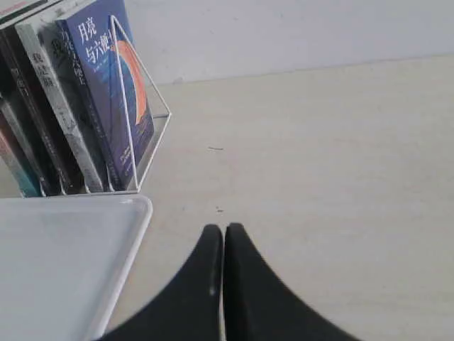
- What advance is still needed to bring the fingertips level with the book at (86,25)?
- 28.7 centimeters.
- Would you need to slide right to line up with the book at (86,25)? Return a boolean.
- False
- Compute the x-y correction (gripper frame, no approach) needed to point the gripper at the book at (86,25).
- 14.0 centimeters to the left / 7.1 centimeters up.
